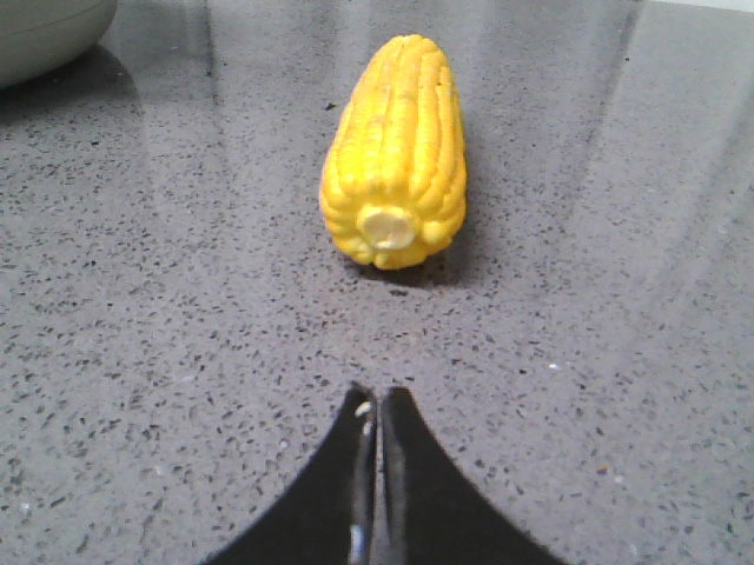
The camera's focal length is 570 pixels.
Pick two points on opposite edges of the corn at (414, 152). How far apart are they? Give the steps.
True size ≈ 4.9 cm
Opposite edges: (329, 152), (463, 152)
Size in the image = 463 - 329 = 134 px
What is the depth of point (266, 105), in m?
0.315
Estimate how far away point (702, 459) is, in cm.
15.8
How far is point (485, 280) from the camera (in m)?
0.211
